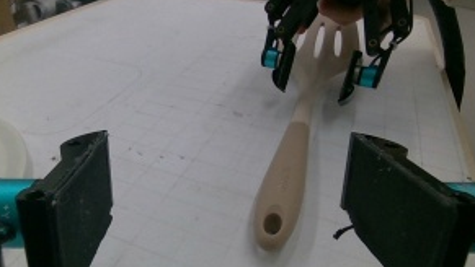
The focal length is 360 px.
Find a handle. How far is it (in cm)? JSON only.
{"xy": [279, 192], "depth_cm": 19.1}
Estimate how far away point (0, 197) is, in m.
0.078
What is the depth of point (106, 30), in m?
0.485
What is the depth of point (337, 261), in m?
0.177
